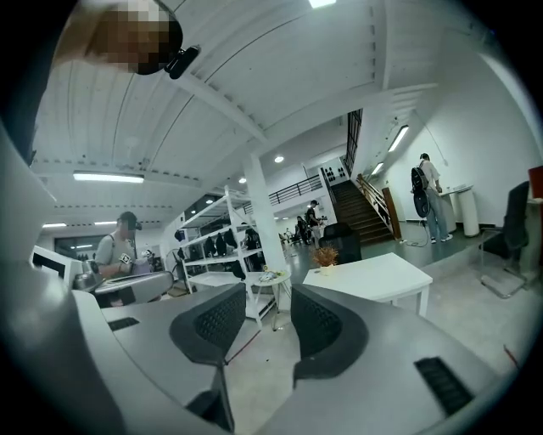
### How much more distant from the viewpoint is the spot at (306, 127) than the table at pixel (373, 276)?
The spot at (306, 127) is farther by 0.95 m.

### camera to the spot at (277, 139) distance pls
Approximately 1.79 m.

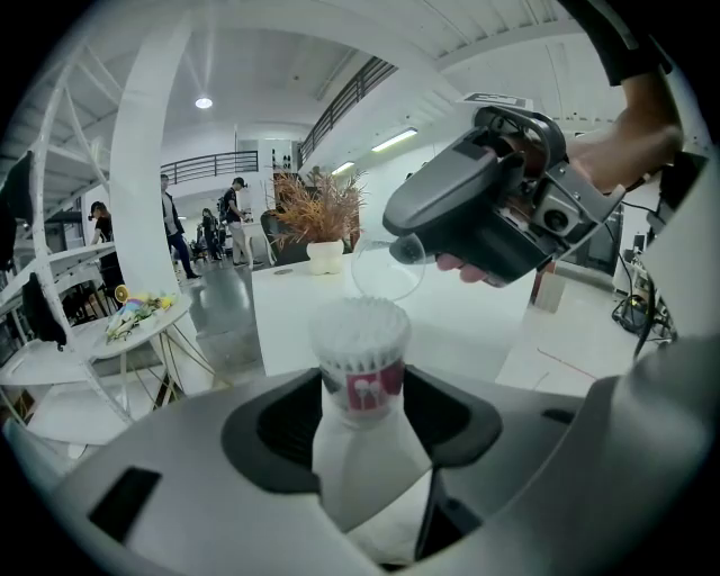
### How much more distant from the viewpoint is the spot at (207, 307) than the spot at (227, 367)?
The spot at (207, 307) is farther by 0.53 m.

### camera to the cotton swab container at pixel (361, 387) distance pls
Approximately 0.07 m.

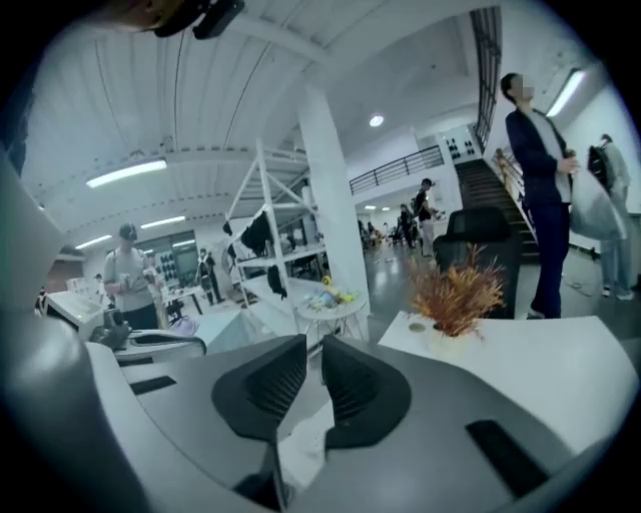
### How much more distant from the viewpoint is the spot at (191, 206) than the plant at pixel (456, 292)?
The spot at (191, 206) is farther by 2.93 m.

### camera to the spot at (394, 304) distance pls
Approximately 1.51 m.

